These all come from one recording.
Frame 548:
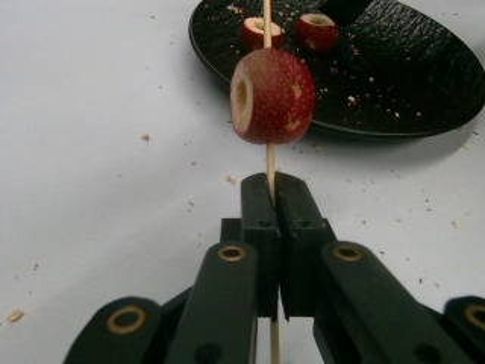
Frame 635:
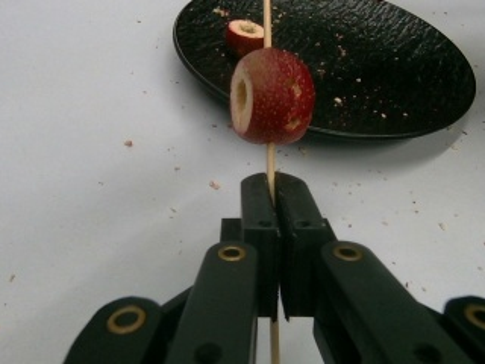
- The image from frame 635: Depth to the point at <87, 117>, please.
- I'd estimate 19.0 cm.
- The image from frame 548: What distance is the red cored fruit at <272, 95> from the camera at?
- The red cored fruit at <272, 95> sits about 8.0 cm away.
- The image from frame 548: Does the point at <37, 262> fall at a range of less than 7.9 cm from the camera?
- no
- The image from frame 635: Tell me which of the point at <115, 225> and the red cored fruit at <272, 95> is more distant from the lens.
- the point at <115, 225>
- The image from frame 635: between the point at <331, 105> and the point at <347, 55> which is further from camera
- The point at <347, 55>, I'd say.
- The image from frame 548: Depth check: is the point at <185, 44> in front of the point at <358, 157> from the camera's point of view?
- no
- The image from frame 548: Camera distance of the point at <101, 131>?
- 18.2 cm, roughly.
